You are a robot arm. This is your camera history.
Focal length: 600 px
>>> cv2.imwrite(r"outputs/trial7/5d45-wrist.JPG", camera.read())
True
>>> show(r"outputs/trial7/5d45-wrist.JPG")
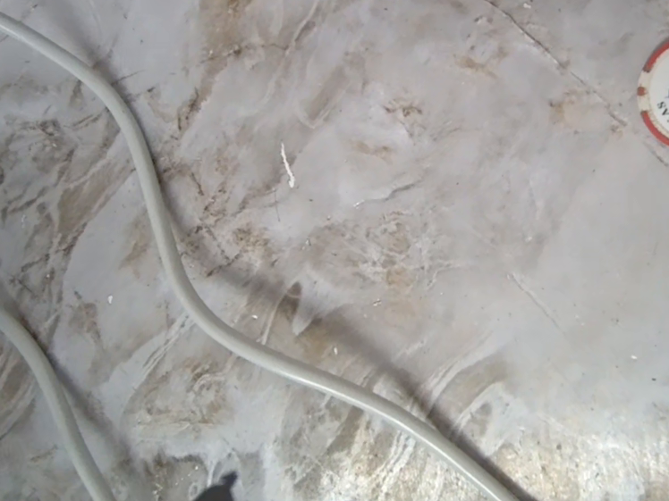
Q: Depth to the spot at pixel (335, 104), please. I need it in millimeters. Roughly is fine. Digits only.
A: 256
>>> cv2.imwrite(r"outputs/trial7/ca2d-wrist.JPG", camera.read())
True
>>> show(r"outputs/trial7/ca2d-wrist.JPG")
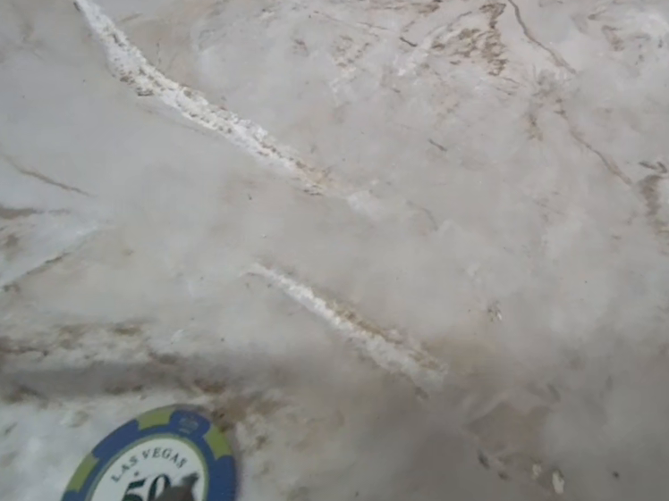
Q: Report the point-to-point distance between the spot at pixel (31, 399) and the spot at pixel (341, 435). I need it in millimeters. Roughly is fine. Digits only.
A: 83
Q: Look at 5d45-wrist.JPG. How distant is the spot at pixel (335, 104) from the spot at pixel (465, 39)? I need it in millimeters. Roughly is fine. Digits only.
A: 61
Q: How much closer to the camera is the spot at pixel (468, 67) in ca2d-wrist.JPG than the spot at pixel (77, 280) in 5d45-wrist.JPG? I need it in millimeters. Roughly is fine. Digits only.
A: 104
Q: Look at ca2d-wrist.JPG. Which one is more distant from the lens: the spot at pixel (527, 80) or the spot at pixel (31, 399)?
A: spot at pixel (527, 80)
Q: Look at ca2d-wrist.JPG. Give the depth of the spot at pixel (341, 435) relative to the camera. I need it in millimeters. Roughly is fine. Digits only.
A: 169
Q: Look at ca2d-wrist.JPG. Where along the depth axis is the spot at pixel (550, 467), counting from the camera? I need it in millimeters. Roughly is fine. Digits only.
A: 153
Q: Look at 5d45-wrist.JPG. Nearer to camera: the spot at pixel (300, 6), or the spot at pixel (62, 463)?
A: spot at pixel (300, 6)
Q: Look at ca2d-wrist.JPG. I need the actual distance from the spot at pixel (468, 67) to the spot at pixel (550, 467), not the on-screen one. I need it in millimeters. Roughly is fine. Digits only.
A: 142
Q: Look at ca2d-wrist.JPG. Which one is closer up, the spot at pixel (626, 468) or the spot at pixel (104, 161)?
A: spot at pixel (626, 468)
